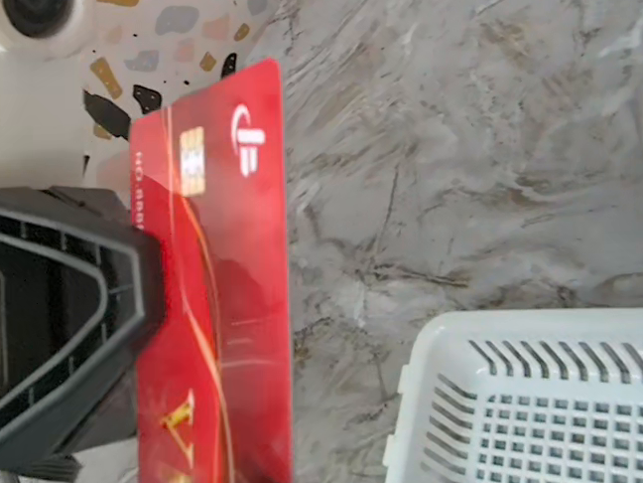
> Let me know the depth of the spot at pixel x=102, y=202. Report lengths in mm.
around 171 millimetres
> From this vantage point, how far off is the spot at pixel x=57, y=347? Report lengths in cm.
around 16.9 centimetres
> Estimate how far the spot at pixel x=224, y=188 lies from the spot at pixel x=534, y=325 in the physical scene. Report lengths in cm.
around 26.2 centimetres
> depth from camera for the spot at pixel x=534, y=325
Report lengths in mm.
around 342 millimetres
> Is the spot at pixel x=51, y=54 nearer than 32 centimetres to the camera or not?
yes
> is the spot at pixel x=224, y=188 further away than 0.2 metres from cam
no
